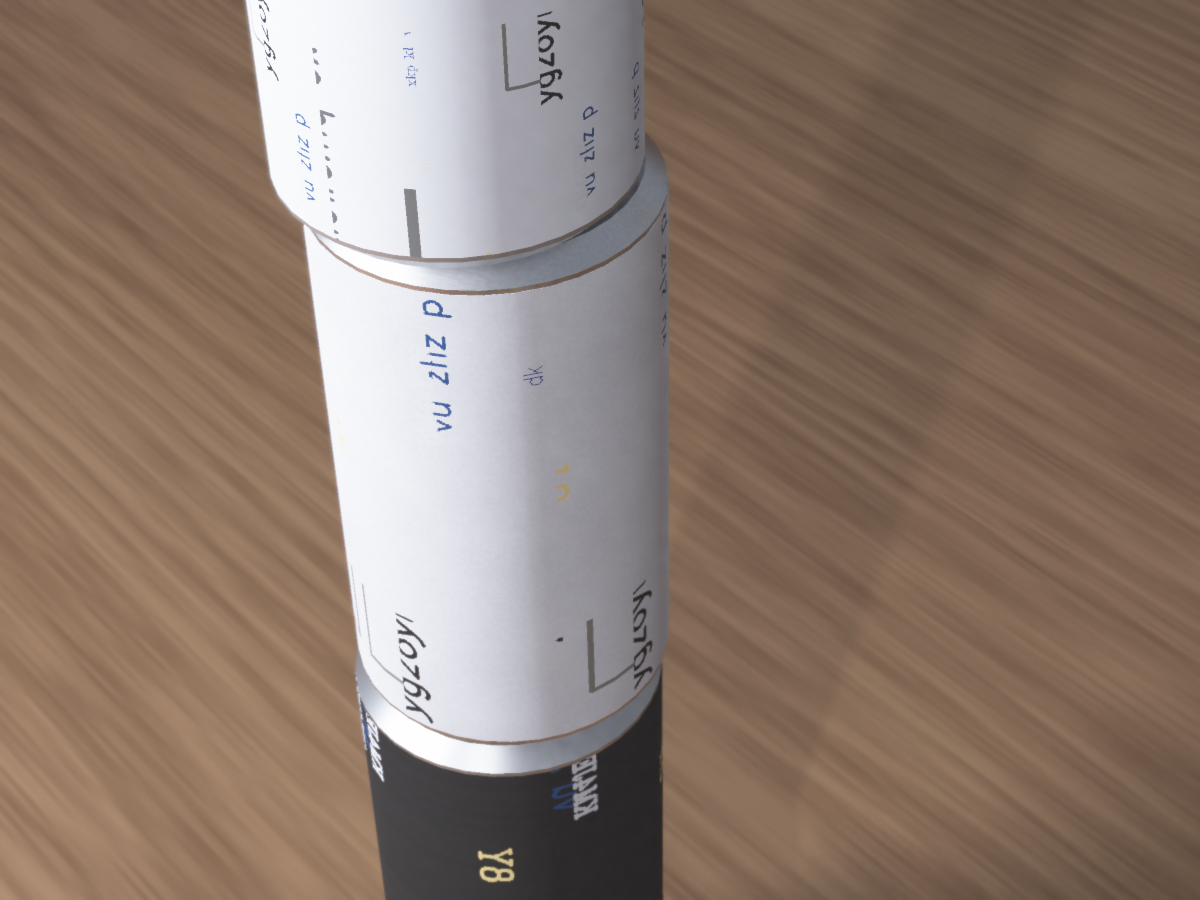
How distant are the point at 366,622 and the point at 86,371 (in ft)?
1.453

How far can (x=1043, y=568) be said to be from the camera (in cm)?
76.9

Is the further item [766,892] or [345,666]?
[345,666]

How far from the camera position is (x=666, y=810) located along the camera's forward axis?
691 mm

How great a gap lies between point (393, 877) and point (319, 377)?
14.98 inches

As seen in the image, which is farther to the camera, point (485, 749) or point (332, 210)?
point (485, 749)

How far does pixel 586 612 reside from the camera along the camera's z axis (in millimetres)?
433

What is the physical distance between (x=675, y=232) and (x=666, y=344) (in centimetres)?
51.1

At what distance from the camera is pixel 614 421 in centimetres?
40.7

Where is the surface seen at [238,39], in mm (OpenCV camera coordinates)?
(-170, -193, 1051)

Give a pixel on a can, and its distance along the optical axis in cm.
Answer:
(506,472), 40.4 cm

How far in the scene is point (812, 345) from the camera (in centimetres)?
86.5

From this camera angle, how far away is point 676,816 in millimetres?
689

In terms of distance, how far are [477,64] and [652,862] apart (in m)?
0.224

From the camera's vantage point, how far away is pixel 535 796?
462 mm

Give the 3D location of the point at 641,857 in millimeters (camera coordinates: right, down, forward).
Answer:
(9, 91, 498)

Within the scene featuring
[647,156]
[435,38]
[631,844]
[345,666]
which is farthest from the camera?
[345,666]

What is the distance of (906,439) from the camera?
822 mm
